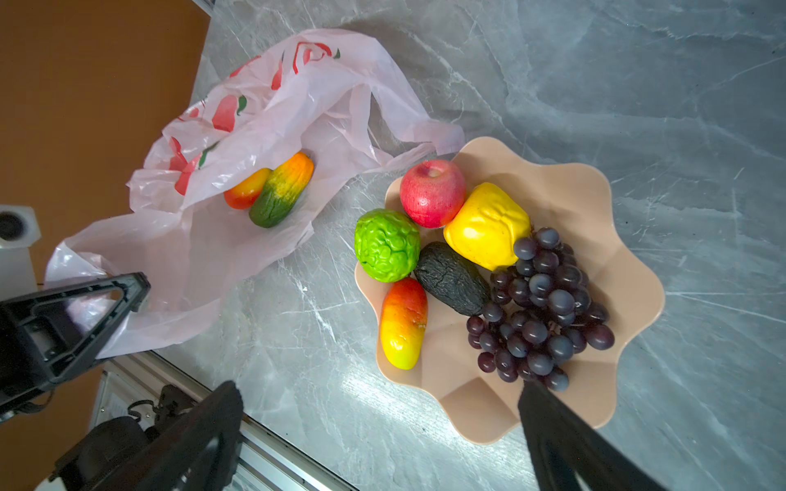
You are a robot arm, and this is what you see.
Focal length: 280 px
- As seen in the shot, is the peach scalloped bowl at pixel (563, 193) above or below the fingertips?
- Above
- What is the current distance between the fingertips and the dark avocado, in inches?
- 7.6 in
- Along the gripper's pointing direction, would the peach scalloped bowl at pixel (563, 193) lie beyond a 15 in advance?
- No
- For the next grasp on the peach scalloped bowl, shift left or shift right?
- Right
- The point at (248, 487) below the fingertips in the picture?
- Yes
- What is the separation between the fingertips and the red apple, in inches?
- 7.2 in
